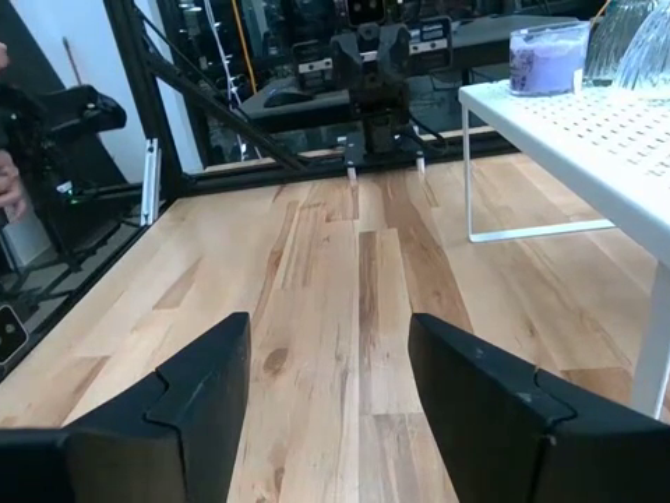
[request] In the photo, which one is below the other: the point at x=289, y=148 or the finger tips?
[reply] The finger tips.
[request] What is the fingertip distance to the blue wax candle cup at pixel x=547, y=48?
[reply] 30 cm.
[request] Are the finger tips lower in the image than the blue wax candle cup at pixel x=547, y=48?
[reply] Yes.
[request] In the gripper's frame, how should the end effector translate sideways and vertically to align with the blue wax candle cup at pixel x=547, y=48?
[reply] 16 cm right, 8 cm up.
